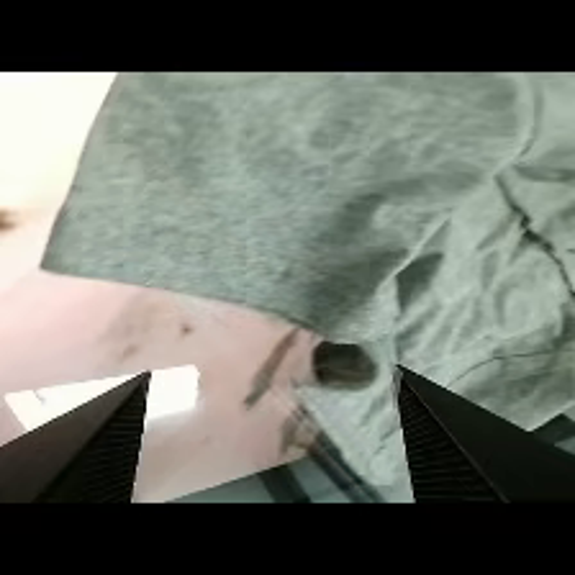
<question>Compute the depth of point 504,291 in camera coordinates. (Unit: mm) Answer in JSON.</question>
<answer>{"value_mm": 410}</answer>
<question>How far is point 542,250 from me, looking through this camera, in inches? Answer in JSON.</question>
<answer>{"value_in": 16}</answer>
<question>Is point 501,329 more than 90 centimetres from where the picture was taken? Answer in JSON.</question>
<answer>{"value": false}</answer>
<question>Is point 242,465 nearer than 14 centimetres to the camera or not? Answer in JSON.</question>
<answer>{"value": false}</answer>
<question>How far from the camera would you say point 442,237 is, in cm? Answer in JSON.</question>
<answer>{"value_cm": 36}</answer>
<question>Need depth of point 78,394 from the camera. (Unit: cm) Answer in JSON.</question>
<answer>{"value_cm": 26}</answer>
